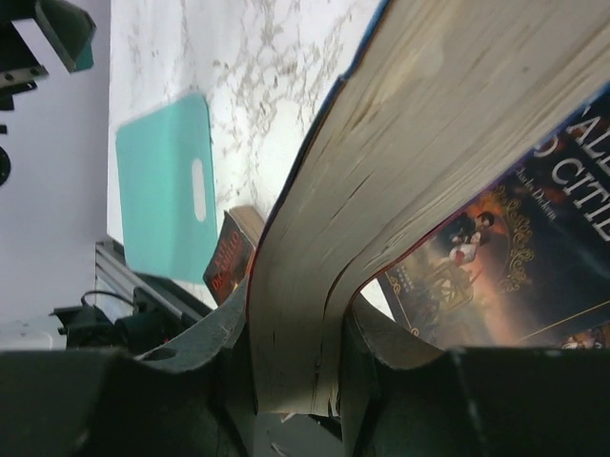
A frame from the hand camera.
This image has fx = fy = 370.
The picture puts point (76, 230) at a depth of 75 cm.
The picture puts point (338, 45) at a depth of 32 cm.
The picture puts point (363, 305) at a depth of 11 cm.
